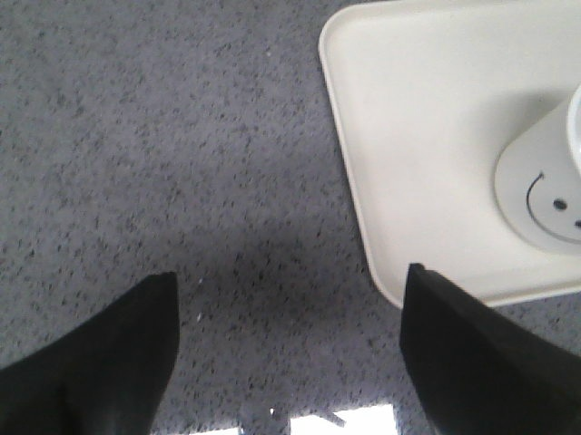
nearest to cam (the spot at pixel (457, 288)|the spot at pixel (364, 257))	spot at pixel (457, 288)
the spot at pixel (8, 124) distance from lens (meters)	0.283
the spot at pixel (391, 399) depth estimate (meters)	0.255
estimated 3D distance, the spot at pixel (265, 379) to the spot at pixel (457, 288) (meters)	0.180
the spot at pixel (265, 379) distance to camera (meters)	0.253
the spot at pixel (461, 186) z distance from camera (meters)	0.290
